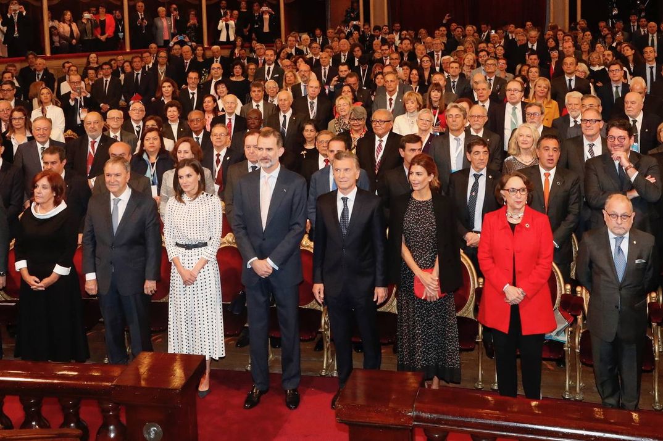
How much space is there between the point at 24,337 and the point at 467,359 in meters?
2.90

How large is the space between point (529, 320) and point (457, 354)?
49 centimetres

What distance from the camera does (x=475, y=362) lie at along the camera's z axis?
5.21 metres

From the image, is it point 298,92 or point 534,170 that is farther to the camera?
point 298,92

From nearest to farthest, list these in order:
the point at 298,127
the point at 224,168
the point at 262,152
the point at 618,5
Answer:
the point at 262,152
the point at 224,168
the point at 298,127
the point at 618,5

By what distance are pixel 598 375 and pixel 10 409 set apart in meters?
3.33

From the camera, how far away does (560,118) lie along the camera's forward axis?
273 inches

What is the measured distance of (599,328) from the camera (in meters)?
4.17

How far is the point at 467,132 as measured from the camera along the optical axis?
625 cm

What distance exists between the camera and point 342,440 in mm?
4102

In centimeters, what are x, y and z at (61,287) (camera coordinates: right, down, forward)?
(-170, 42, 486)

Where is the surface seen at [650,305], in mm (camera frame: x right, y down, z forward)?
(1903, 508, 4605)

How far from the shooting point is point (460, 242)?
5.00m

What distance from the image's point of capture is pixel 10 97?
998 cm

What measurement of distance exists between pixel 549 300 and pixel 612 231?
49 cm

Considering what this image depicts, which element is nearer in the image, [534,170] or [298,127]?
[534,170]

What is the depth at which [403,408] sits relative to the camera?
6.63ft

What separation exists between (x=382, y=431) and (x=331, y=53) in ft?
34.0

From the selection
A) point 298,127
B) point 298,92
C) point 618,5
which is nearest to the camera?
point 298,127

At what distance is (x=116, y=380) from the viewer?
2221mm

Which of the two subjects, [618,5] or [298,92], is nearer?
[298,92]

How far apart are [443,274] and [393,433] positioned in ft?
7.65

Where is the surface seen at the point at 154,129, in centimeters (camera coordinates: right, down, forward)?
(-147, -75, 641)
